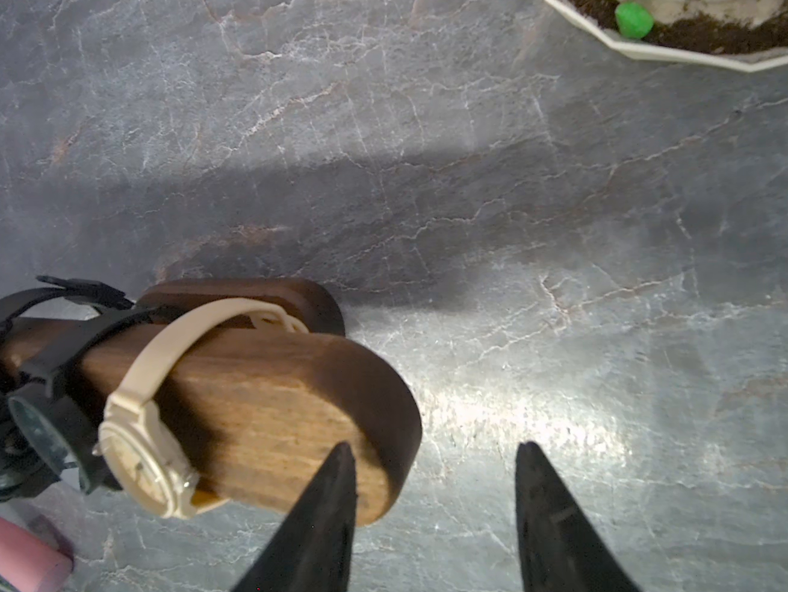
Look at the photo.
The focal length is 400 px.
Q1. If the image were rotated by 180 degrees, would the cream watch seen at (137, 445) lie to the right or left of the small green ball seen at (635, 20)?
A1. right

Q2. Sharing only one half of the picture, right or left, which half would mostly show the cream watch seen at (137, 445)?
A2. left

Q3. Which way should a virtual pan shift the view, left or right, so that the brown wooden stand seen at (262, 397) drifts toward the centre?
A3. left

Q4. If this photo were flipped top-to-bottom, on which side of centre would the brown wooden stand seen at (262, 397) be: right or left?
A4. left

